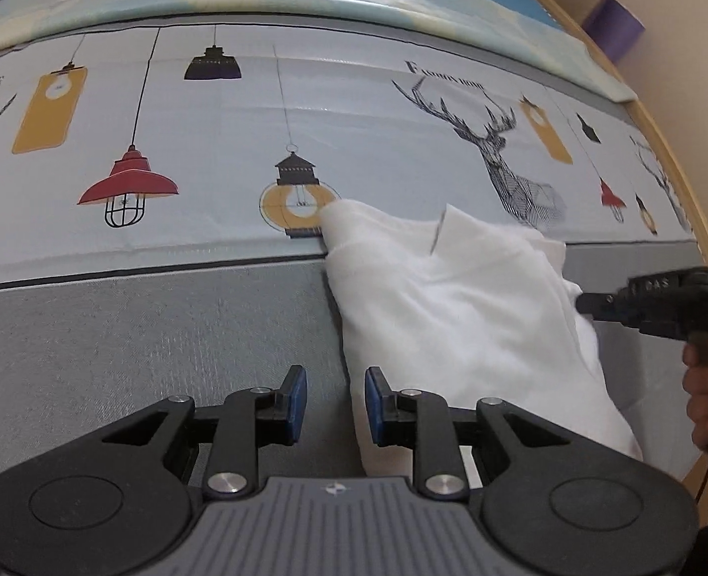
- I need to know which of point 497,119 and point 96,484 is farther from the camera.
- Point 497,119.
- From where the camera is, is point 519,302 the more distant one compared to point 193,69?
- No.
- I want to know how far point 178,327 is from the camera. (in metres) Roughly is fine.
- 0.22 metres.
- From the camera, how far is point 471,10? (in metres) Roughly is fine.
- 0.57 metres.
